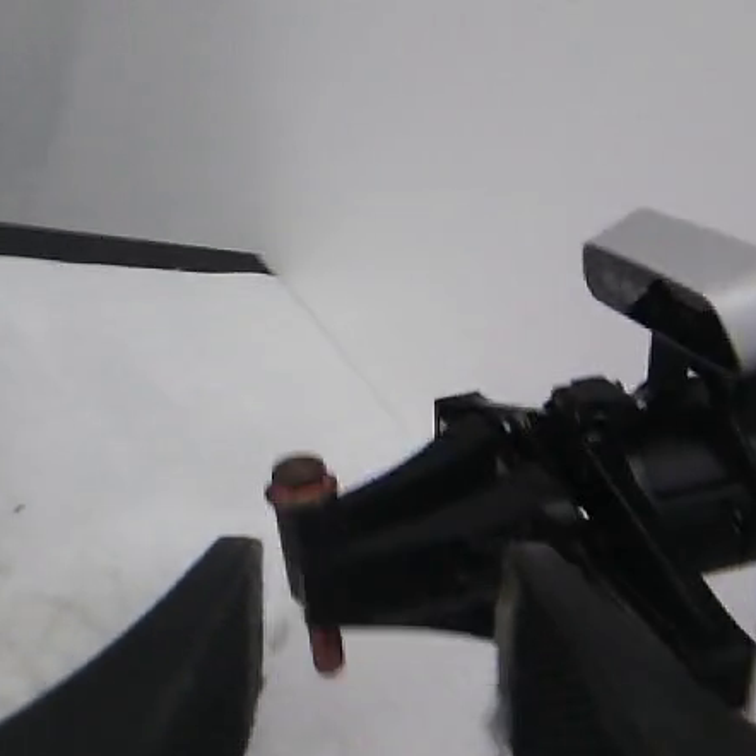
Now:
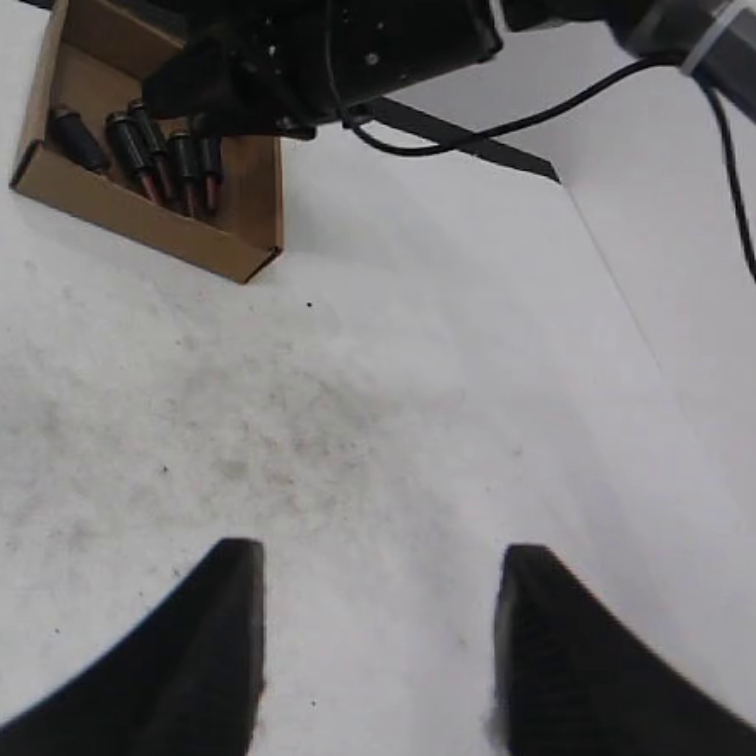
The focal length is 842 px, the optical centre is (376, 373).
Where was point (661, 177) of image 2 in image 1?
[360, 255]
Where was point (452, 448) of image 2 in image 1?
hidden
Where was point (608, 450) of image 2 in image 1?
hidden
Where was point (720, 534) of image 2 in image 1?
hidden
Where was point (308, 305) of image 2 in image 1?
[16, 510]
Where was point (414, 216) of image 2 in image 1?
[122, 358]
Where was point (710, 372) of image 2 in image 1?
hidden
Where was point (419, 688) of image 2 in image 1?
out of view
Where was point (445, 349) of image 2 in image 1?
[188, 500]
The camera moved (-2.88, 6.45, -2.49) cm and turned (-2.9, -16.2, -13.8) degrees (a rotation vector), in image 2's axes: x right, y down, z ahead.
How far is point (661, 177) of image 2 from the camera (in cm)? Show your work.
In image 1: (360, 255)
Lens distortion: small
Corrected for the turn = (360, 255) rotated by (2.9, 16.2, 13.8) degrees = (638, 235)
Disparity in y = 235 − 177 = 58 px
Pixels from centre = 235 − 373 = -138 px
Depth = (focal length × move down − pixels from centre × move ahead) ÷ disparity = (842 × 6.45 − (-138) × (-2.49)) ÷ 58 = (5430.9 − 343.62) ÷ 58 = 5087.28 ÷ 58 = 87.7 cm
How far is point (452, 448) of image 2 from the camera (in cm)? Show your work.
In image 1: hidden, so can't triangulate
Estimated depth ≈ 59.2 cm
